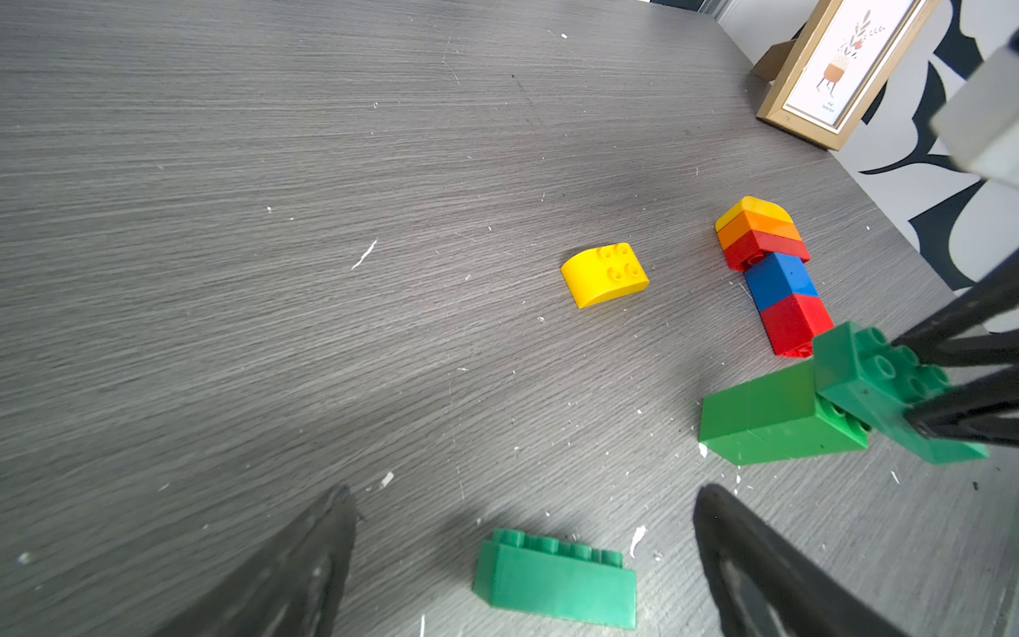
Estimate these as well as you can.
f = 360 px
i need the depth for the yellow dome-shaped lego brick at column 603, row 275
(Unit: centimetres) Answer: approx. 24.0 cm
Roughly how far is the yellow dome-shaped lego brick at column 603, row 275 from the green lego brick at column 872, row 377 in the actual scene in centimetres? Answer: approx. 13.7 cm
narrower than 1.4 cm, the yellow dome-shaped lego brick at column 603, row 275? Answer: nope
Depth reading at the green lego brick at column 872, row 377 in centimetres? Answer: approx. 14.7 cm
